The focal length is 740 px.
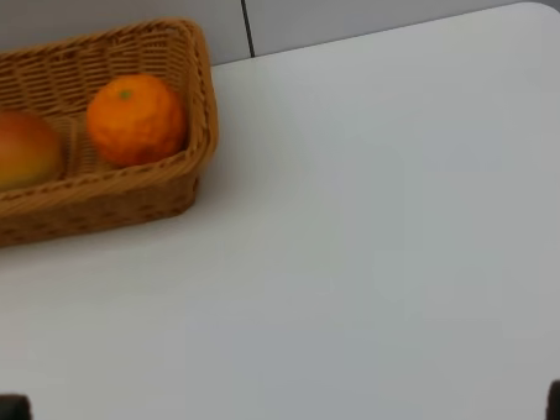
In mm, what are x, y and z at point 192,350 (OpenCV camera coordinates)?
(-54, 86, 454)

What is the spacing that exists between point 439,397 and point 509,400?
0.122 ft

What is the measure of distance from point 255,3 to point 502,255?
0.298 m

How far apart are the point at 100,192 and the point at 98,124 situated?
2.57 inches

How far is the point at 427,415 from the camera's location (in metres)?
0.407

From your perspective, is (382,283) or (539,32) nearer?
(382,283)

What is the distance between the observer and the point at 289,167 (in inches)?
22.11

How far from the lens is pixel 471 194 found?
52.1 centimetres

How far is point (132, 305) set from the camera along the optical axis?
485 mm

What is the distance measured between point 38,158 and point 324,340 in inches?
9.37

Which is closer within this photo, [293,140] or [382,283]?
[382,283]

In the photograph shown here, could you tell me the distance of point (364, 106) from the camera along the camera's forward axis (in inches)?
23.70

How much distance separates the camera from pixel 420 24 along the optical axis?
2.207 ft

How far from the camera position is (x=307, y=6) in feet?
2.100

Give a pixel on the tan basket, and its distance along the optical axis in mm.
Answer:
(55, 211), 499 mm

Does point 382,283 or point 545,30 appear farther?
point 545,30

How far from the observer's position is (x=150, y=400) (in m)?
0.432

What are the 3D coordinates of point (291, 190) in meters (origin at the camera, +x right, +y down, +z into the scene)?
(0.008, -0.014, 0.544)
